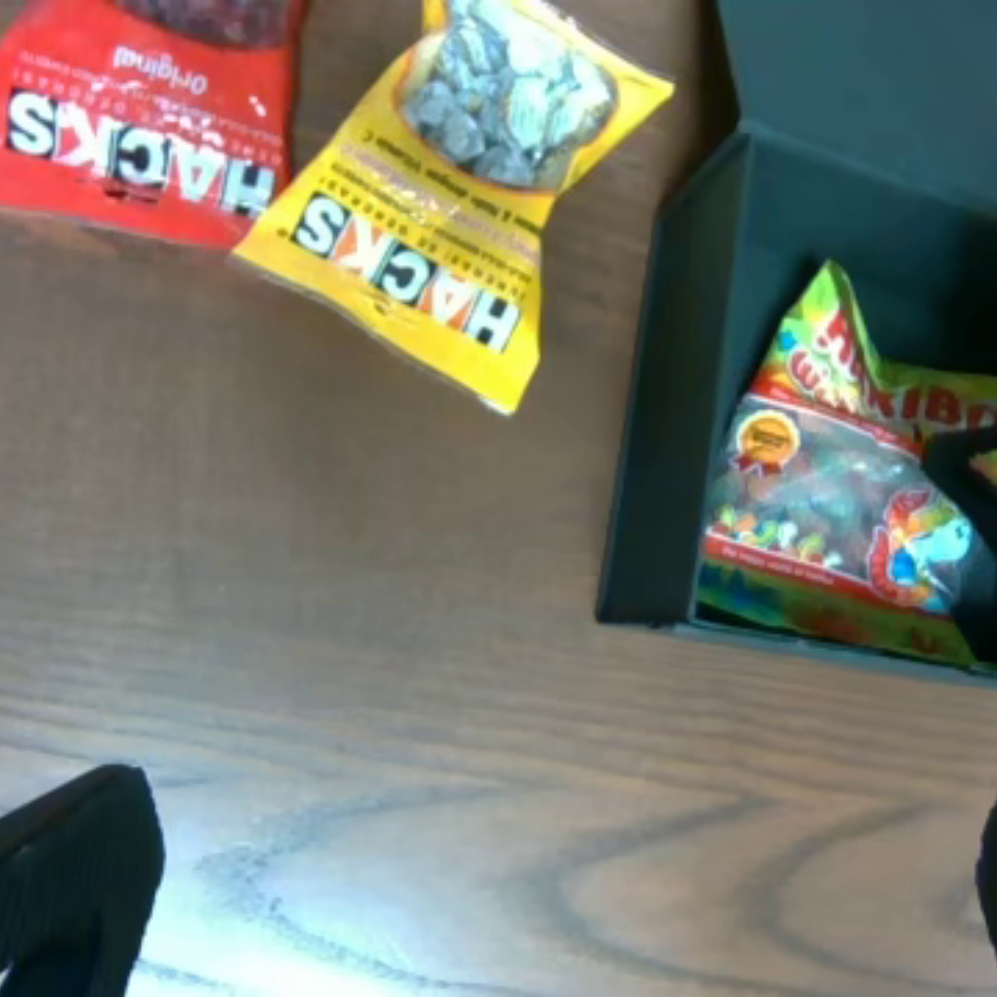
**Along the hand's own axes, what displacement gets it to the packet at (123, 112), in cm? Leave out the unit. Positive means right and up and forward.**
(-15.3, 5.7, 26.7)

**Lining up with the box at (909, 167) — what's the left/right and up/down move for the gripper, in cm? Leave out the unit. Use signs: + is right and up.**
(13.4, 3.5)

**What distance along the pointing axis separates the jaws from the box at (909, 167), in cm? Leave out the unit.**
29.6

